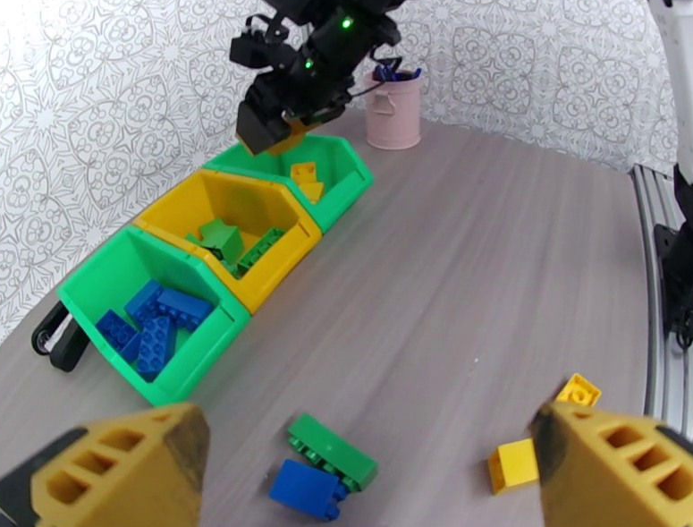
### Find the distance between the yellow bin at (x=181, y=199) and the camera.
41.1 centimeters.

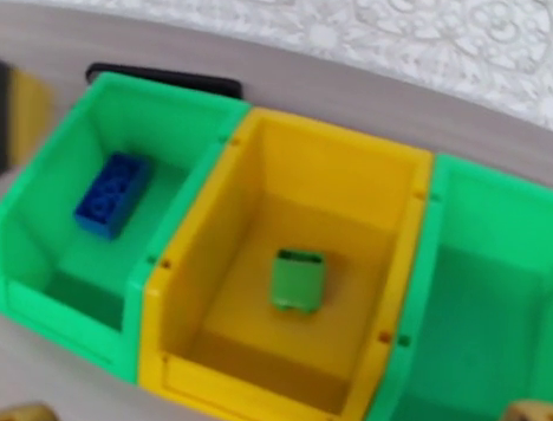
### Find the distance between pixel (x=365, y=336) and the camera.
30.0 centimeters.

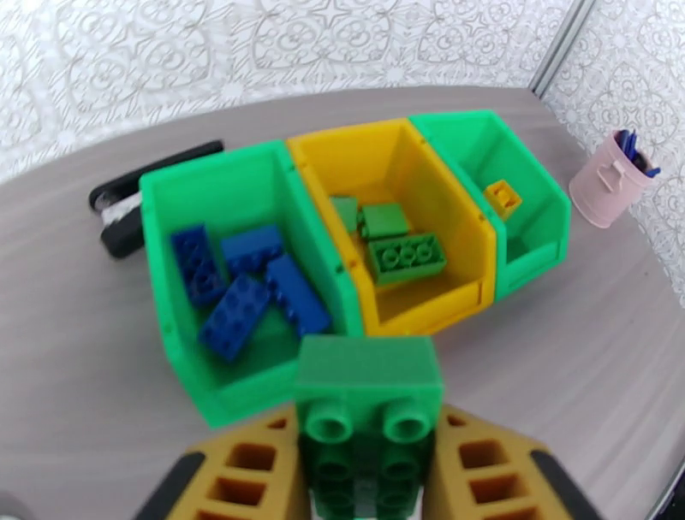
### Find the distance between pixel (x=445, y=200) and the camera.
29.3 centimeters.

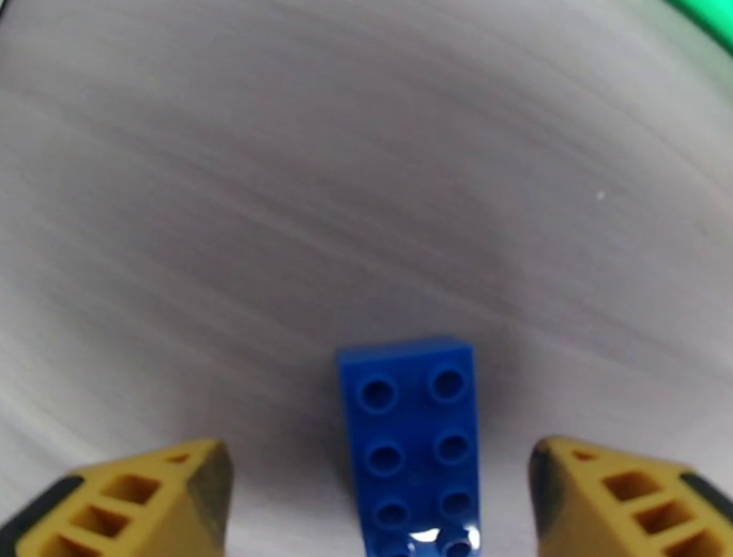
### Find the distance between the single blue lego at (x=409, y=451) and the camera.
10.0 centimeters.

